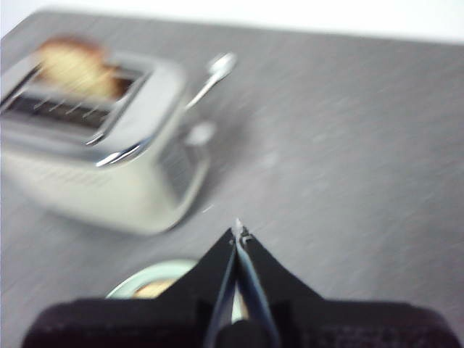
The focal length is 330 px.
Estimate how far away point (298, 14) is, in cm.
68.9
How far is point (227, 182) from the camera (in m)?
0.508
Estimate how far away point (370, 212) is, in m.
0.450
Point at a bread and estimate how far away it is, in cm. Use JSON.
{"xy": [71, 63], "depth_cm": 37.9}
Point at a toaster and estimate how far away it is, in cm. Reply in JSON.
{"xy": [113, 164], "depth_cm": 32.9}
